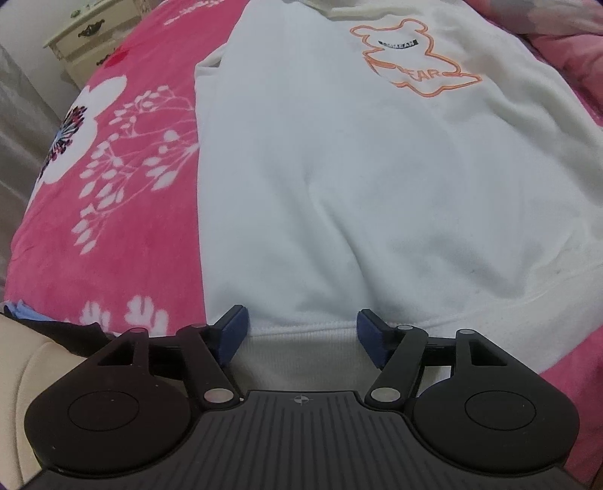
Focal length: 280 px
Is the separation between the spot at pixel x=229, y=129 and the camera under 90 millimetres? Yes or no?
No

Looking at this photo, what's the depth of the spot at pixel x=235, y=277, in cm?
Roughly 14.8 centimetres from the viewpoint.

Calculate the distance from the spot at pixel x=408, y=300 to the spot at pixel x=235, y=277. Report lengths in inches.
That's roughly 3.6 inches.

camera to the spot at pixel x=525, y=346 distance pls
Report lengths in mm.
Looks like 122 millimetres.

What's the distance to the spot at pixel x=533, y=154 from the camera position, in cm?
Around 16.9 centimetres.

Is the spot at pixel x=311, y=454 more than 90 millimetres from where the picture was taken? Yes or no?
No

